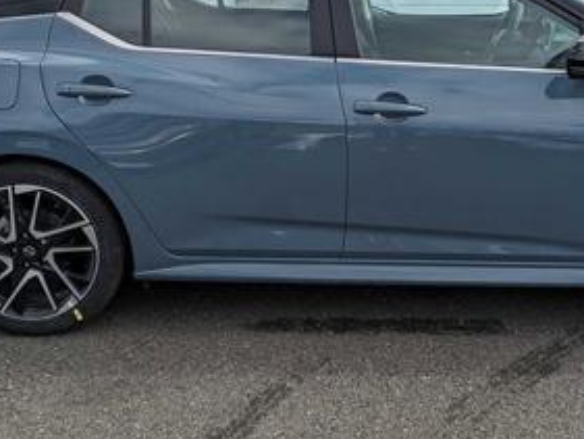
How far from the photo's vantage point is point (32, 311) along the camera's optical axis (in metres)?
3.77

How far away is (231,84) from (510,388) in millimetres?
1489

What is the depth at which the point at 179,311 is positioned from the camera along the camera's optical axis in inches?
155

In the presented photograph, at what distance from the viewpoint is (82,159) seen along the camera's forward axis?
350 centimetres

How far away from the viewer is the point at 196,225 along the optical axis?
355 centimetres

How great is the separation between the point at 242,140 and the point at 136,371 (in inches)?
36.3

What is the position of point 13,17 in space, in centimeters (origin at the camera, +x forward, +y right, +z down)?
(359, -107, -79)

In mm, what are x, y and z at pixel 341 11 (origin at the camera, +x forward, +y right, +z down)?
(3386, 187, -790)

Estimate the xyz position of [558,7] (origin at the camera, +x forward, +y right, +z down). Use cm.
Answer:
(328, 101, -80)

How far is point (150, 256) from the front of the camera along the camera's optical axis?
364 cm

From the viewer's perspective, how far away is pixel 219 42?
137 inches

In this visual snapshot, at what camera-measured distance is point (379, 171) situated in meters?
3.34

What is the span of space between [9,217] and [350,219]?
4.31 feet

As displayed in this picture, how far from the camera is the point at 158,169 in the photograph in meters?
3.48

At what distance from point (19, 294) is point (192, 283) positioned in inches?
28.7

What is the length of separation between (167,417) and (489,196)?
4.45ft

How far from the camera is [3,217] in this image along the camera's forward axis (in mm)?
3672

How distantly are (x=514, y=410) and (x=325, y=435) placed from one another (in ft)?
2.11
